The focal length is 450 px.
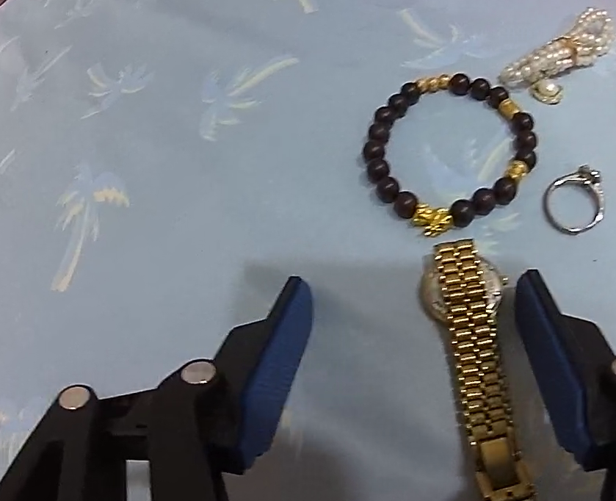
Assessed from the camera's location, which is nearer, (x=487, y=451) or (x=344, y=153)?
(x=487, y=451)

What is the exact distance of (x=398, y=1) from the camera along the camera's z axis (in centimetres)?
19.5

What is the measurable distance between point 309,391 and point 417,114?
4.09 inches

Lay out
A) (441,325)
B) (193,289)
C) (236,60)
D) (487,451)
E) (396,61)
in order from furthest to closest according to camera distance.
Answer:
(236,60) > (396,61) > (193,289) > (441,325) > (487,451)

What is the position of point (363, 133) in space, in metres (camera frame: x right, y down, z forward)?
(0.019, -0.042, 0.157)

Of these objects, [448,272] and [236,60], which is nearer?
[448,272]

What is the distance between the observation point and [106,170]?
177mm

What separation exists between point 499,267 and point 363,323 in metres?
0.04

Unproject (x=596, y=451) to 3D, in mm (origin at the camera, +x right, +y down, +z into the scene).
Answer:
(46, 38, 61)

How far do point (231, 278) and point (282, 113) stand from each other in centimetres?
7.0

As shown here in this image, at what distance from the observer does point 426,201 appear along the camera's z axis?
0.456 feet

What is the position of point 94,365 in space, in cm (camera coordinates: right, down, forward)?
(-7.3, 4.1, 13.7)

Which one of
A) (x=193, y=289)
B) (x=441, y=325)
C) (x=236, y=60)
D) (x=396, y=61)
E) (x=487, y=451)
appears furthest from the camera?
(x=236, y=60)

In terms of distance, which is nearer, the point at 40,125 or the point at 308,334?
the point at 308,334

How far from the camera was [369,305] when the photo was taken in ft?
0.42

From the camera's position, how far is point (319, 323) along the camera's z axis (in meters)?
0.13

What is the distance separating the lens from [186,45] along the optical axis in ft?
0.69

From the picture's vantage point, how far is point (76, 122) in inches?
7.85

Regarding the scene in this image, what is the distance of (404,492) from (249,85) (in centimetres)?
16.2

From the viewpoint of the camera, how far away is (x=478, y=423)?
0.10 meters

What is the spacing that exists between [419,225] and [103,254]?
0.373 feet

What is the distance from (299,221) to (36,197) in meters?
0.13

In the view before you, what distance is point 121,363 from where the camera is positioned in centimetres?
13.6
